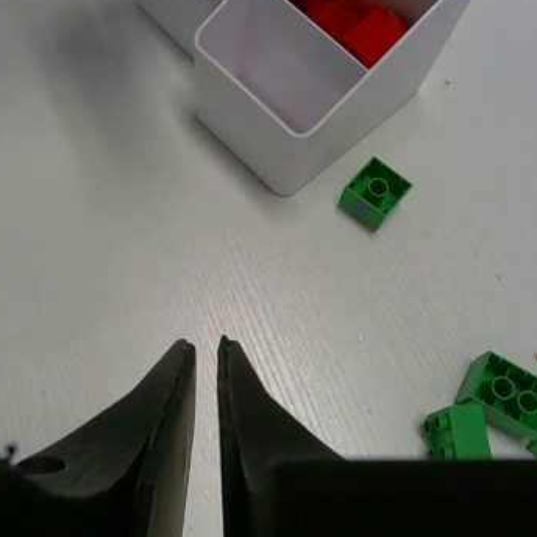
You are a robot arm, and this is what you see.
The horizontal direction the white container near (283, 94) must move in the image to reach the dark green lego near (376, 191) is right.
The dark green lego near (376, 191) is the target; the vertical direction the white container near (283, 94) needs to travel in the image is down.
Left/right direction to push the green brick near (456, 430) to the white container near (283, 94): left.
